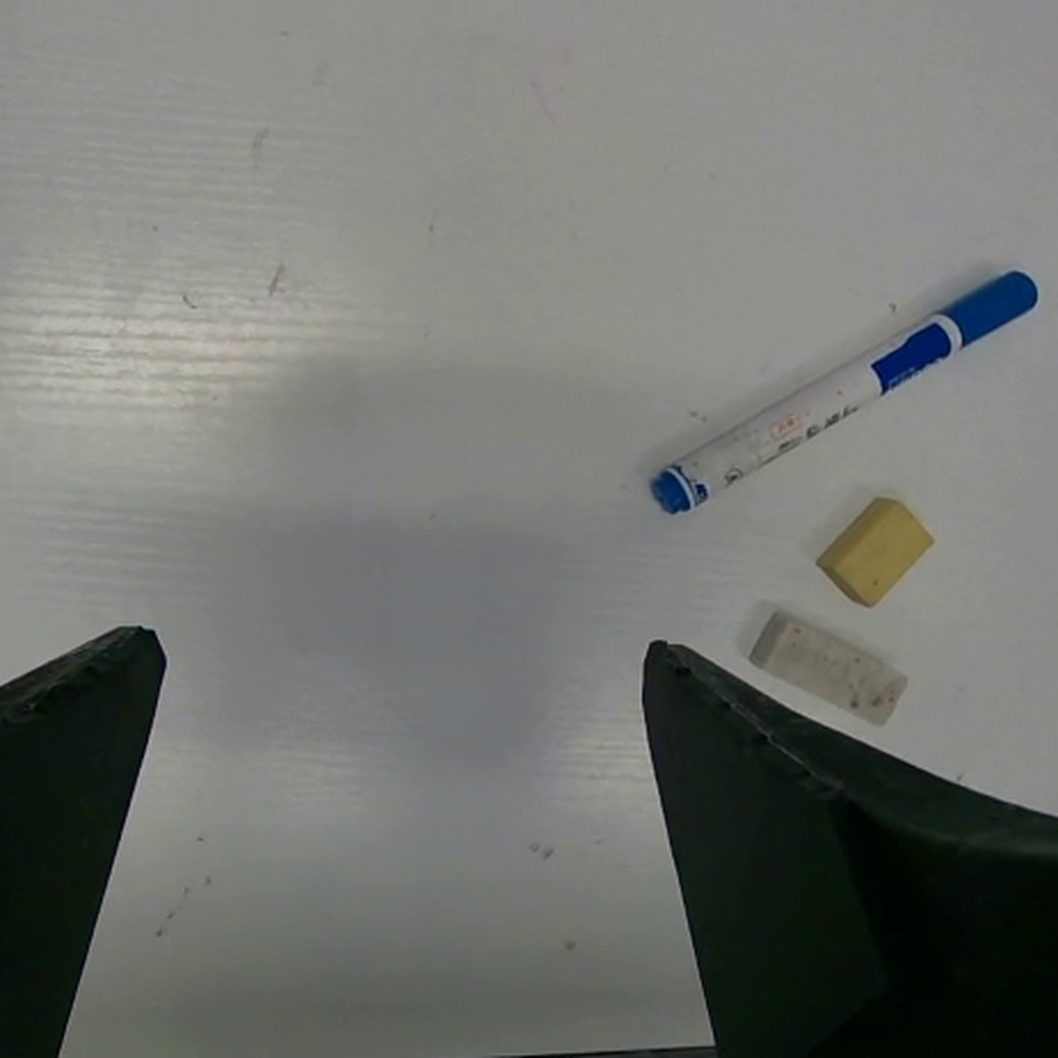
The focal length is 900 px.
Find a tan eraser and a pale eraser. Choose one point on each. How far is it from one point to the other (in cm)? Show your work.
Tan eraser: pixel (878, 549), depth ≈ 30.5 cm
Pale eraser: pixel (828, 663), depth ≈ 31.0 cm
Difference across the image ≈ 4.2 cm
Depth difference = 31.0 − 30.5 = 0.5 cm
Total distance = √(difference across the image² + depth difference²) = √(4.2² + 0.5²) = 4.2 cm
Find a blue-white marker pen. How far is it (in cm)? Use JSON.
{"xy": [846, 396], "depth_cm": 29.1}
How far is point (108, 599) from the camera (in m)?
0.280
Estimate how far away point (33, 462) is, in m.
0.270
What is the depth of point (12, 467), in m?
0.269
